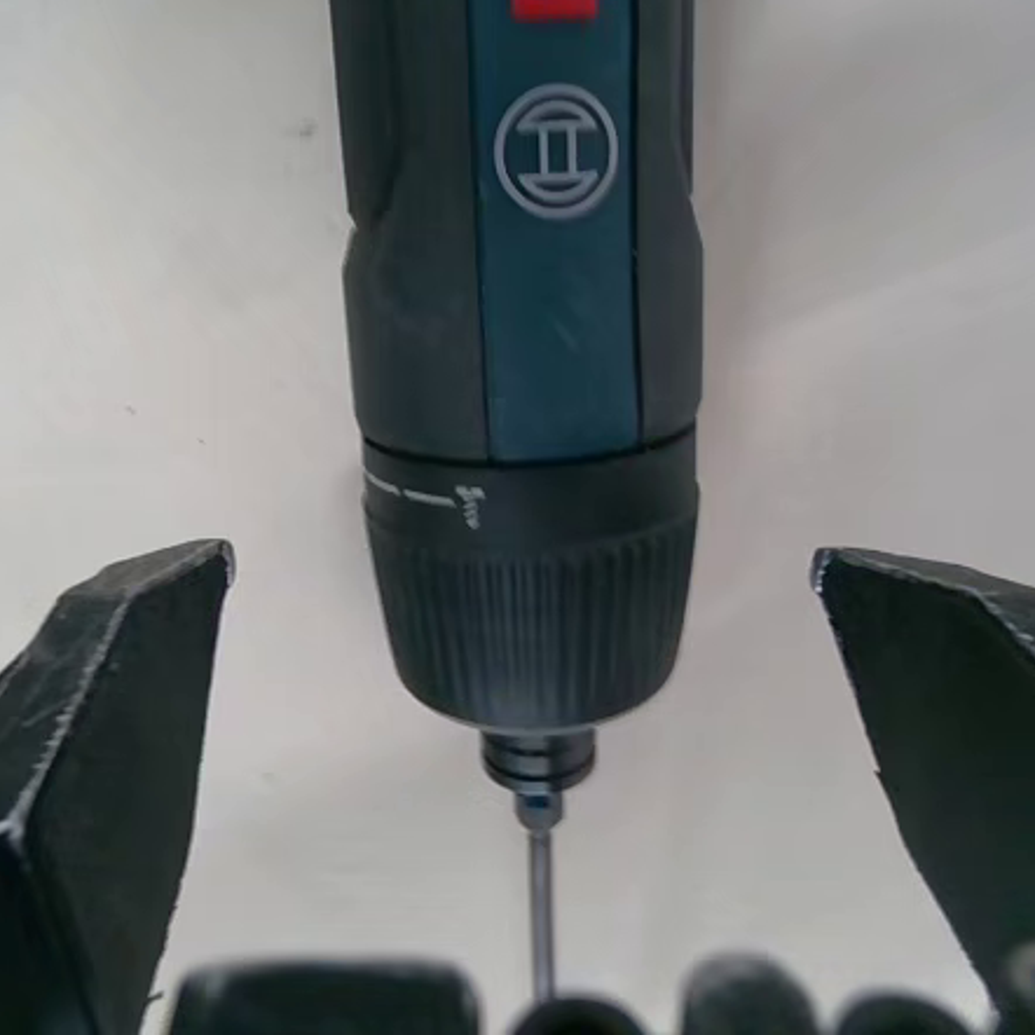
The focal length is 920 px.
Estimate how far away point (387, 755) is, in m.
0.117
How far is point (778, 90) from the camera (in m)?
0.104
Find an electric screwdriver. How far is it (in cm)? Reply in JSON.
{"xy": [511, 45], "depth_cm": 8.0}
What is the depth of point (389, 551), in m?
0.102
